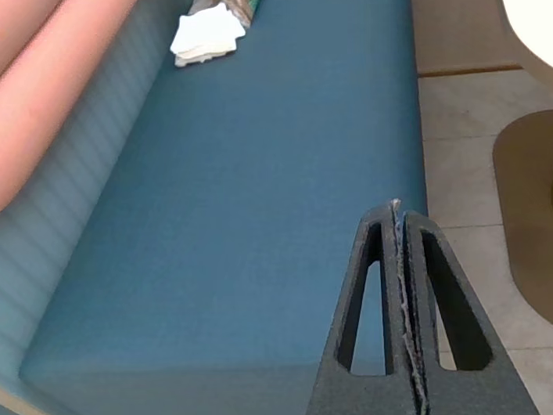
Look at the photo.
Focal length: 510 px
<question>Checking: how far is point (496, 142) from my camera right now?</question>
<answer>~128.1 centimeters</answer>
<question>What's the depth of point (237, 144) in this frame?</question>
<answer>~86.5 centimeters</answer>
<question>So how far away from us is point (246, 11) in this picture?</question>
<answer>~116.2 centimeters</answer>
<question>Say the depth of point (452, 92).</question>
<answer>~145.6 centimeters</answer>
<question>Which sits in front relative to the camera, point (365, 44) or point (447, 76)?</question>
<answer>point (365, 44)</answer>
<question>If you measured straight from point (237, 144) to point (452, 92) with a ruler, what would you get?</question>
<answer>~86.0 centimeters</answer>
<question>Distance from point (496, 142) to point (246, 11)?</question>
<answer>~69.7 centimeters</answer>
